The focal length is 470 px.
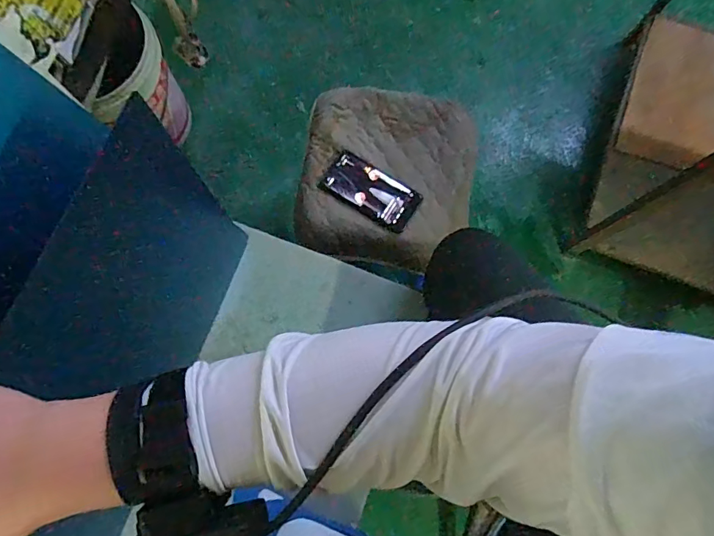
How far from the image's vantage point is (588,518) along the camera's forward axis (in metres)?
0.17

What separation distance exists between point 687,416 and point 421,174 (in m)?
0.71

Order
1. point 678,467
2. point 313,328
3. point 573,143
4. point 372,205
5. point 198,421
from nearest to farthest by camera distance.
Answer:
point 678,467 → point 198,421 → point 313,328 → point 372,205 → point 573,143

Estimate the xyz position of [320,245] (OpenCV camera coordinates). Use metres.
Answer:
(-0.061, -0.038, 0.792)

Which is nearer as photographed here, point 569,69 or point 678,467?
point 678,467

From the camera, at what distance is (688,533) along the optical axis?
14.7 centimetres

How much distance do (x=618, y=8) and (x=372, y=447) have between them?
150.7 cm

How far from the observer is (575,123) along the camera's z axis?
1.38 meters

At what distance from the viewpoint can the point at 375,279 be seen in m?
0.71

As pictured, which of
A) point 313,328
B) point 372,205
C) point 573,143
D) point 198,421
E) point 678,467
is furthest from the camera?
point 573,143

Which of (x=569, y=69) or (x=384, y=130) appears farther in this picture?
(x=569, y=69)

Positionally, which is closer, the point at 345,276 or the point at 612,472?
the point at 612,472

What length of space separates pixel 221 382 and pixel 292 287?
18.32 inches

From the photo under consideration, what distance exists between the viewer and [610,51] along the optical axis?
1351 mm

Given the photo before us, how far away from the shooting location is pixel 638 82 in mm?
1384

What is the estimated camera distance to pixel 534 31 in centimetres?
137.5

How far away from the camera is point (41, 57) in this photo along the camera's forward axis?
1.399ft

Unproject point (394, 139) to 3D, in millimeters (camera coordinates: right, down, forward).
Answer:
(67, -231, 841)

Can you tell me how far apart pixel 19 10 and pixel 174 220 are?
29.4 centimetres

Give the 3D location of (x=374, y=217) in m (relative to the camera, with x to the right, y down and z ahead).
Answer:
(0.030, -0.087, 0.794)

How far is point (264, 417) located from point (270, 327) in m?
0.47

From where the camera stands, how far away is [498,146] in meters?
1.40

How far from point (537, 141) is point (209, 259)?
1.10 metres
